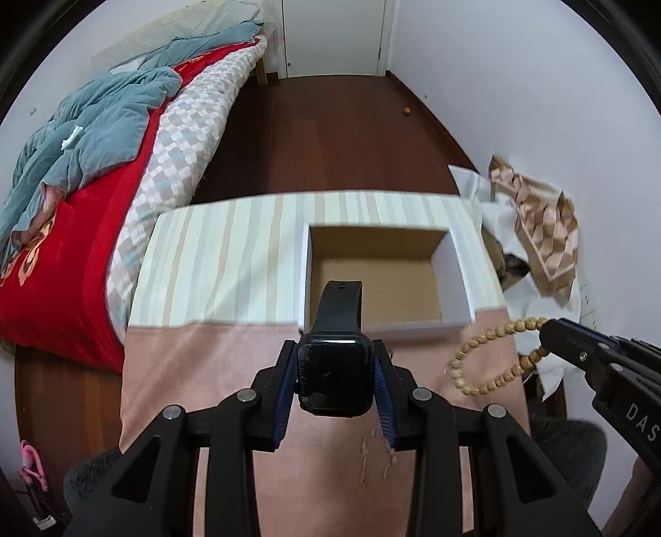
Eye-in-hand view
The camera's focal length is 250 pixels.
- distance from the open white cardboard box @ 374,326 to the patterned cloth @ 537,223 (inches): 30
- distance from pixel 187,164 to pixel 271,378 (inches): 21
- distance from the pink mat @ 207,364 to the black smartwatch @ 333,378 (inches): 9
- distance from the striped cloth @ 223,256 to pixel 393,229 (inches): 9
